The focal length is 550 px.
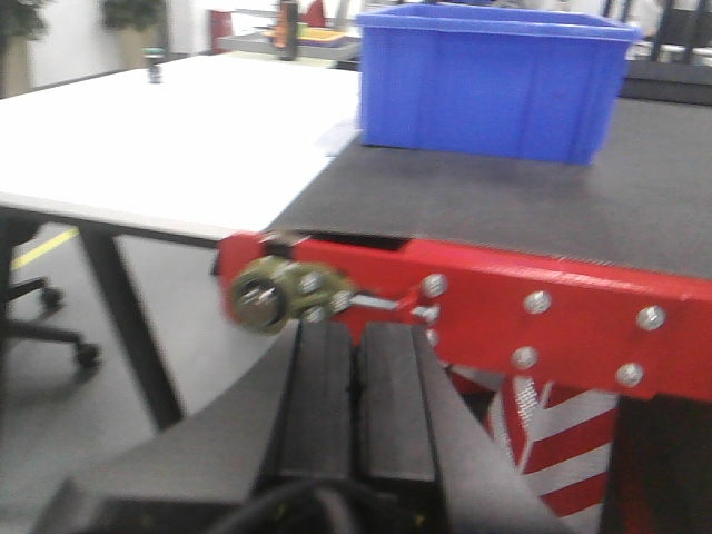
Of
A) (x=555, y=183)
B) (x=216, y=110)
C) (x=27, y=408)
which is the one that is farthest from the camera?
(x=27, y=408)

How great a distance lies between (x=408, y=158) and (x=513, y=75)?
6.26 inches

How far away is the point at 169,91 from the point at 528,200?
2.740 ft

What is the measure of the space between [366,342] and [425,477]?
0.126 ft

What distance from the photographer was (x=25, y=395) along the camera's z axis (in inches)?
55.23

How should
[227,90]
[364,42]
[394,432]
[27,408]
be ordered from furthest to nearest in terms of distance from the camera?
[27,408] > [227,90] > [364,42] > [394,432]

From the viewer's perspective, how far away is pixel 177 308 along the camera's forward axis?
179.9 cm

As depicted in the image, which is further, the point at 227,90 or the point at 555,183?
the point at 227,90

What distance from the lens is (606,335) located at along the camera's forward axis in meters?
0.43

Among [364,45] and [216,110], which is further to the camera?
[216,110]

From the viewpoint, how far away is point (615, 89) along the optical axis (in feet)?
2.17

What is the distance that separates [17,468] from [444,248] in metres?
1.17

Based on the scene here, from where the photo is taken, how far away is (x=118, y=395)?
1404 millimetres

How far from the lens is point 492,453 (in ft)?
0.27

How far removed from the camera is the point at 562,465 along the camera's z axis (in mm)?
1028

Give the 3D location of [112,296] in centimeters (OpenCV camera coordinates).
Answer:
(-40.0, 9.4, 95.7)

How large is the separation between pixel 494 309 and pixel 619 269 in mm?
106

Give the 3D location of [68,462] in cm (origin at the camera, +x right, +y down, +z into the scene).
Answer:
(-60.1, 47.8, 120.9)

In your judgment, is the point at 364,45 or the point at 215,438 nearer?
the point at 215,438

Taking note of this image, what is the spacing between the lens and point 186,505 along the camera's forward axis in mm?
60

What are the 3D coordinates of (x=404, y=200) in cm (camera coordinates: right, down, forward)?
(6.1, -4.3, 57.0)

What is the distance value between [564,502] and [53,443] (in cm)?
109.2

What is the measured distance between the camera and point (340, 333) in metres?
0.12
